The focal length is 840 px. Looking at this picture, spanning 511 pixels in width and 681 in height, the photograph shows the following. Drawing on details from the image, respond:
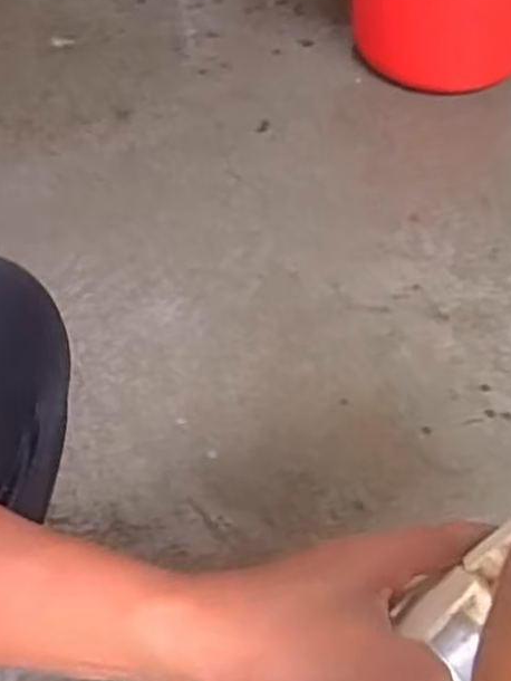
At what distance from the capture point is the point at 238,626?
36.0cm

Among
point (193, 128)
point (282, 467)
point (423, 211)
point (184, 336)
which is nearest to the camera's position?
point (282, 467)

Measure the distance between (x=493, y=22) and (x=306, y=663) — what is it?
869 millimetres

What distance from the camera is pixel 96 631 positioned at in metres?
0.365

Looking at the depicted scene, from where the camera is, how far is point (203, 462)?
782mm

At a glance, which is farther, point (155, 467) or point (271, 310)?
point (271, 310)

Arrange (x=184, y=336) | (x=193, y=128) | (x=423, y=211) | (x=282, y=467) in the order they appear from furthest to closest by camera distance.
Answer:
(x=193, y=128), (x=423, y=211), (x=184, y=336), (x=282, y=467)

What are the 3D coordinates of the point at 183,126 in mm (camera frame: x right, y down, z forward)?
(-92, -275, 1059)

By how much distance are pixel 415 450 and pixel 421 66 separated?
535 mm

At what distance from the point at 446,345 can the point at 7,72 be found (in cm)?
75.1

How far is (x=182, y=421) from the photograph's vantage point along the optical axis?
2.651 feet

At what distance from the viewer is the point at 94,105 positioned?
1.087 meters

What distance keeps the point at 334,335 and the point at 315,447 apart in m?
0.128

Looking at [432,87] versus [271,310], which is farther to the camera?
[432,87]

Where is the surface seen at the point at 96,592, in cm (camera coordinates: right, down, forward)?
(-6.6, 10.2, 36.7)

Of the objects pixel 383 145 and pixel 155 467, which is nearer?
pixel 155 467

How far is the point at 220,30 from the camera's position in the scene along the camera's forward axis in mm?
1201

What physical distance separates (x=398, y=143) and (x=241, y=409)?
16.64 inches

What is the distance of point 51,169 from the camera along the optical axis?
1.026m

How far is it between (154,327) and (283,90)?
0.406 meters

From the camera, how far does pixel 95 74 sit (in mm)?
1137

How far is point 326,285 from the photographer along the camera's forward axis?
898mm

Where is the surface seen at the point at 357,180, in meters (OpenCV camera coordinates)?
(0.121, -0.190, 0.985)
